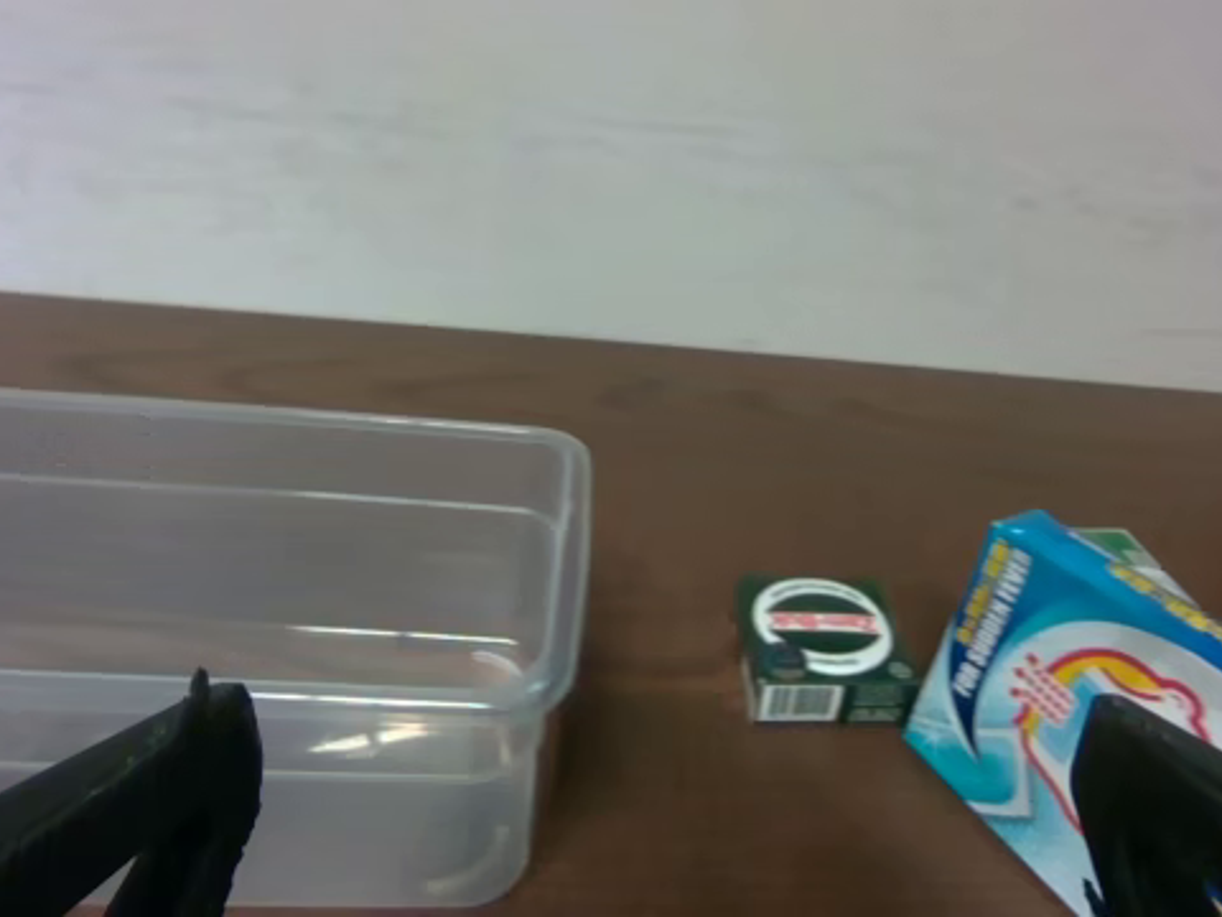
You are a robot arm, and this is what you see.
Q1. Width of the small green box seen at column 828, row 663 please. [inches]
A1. 2.4 inches.

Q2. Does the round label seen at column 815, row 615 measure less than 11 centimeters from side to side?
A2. Yep.

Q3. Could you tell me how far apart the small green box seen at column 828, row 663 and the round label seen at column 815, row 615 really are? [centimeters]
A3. 2.6 centimeters.

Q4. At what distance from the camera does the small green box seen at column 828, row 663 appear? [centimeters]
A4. 31.7 centimeters.

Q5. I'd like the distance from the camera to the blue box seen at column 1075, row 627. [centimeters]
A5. 25.4 centimeters.

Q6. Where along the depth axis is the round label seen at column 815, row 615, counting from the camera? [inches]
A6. 13.3 inches.

